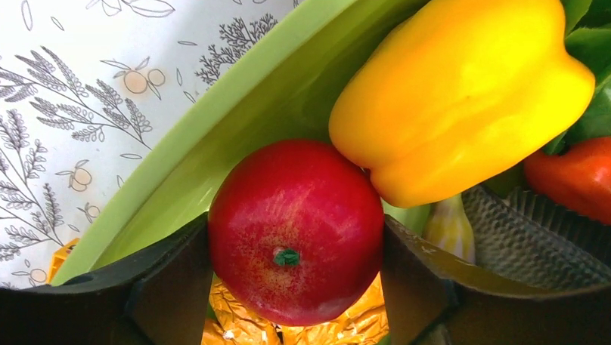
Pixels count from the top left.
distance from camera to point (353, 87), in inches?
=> Around 4.5 inches.
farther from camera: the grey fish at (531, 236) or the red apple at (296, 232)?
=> The grey fish, I'd say.
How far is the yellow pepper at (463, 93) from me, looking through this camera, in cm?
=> It's roughly 9.9 centimetres from the lens.
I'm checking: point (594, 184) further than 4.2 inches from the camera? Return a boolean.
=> True
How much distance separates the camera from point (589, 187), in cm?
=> Estimated at 14.4 centimetres.
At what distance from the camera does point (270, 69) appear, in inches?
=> It's about 3.6 inches away.
